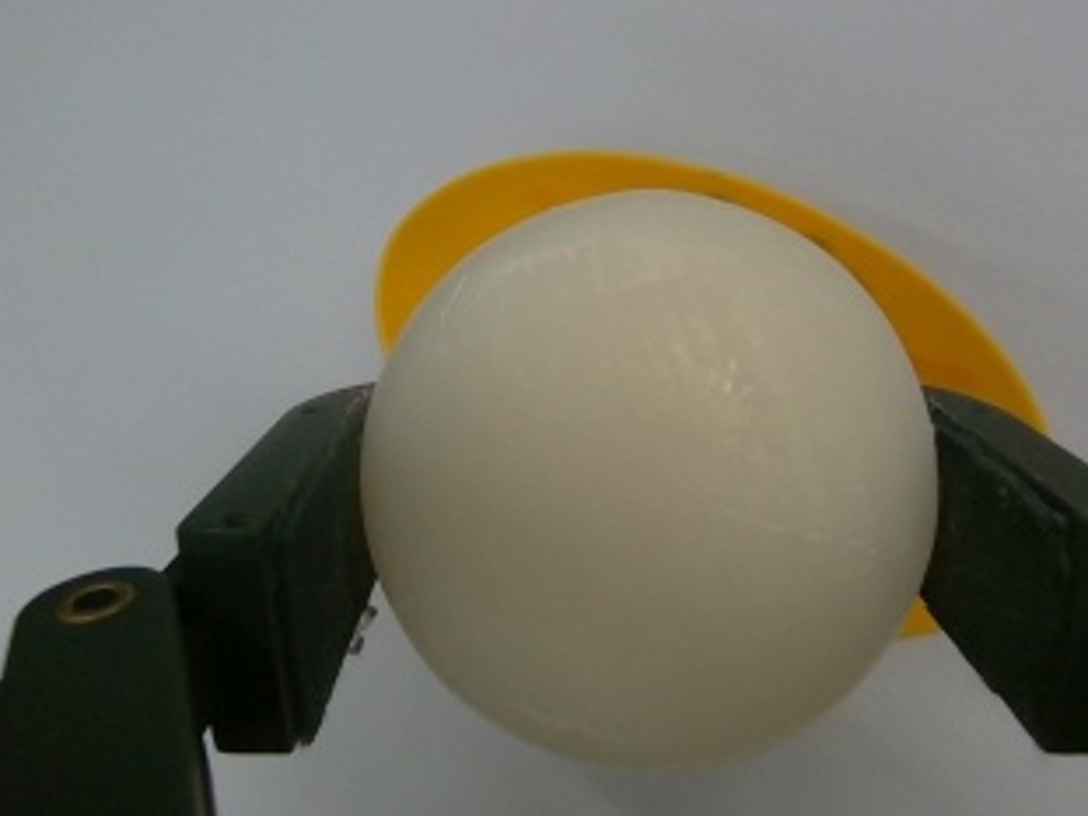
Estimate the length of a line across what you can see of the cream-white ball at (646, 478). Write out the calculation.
Physical span ≈ 6.3 cm
Opposite edges: (365, 478), (935, 478)
Span in the image = 935 − 365 = 570 px
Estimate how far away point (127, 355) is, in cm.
23.1
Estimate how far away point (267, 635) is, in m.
0.07
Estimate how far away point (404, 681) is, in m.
0.19
